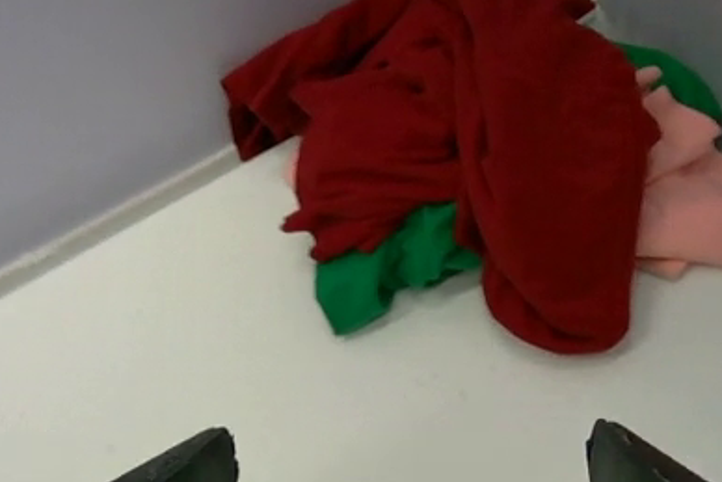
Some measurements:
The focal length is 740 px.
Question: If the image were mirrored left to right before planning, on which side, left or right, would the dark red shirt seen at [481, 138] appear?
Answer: left

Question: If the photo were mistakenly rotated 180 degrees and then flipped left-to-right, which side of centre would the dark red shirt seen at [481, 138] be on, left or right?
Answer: right

